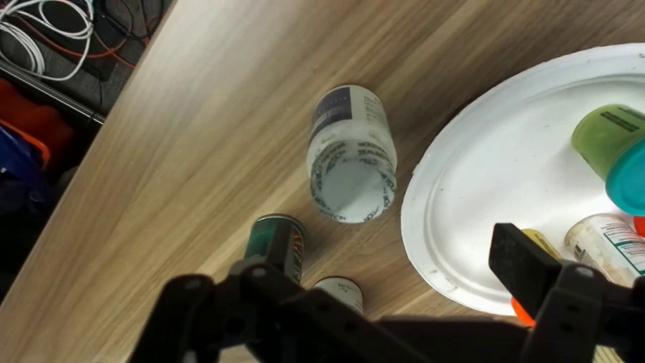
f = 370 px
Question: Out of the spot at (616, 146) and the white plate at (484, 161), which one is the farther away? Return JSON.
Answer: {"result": "white plate at (484, 161)"}

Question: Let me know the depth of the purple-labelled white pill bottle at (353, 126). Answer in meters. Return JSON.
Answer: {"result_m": 0.176}

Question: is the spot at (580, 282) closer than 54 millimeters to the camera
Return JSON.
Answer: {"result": false}

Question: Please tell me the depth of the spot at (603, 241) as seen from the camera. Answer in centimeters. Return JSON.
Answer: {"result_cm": 25.4}

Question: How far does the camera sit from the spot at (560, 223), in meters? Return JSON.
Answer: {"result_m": 0.278}

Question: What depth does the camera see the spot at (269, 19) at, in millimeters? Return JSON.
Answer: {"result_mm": 210}

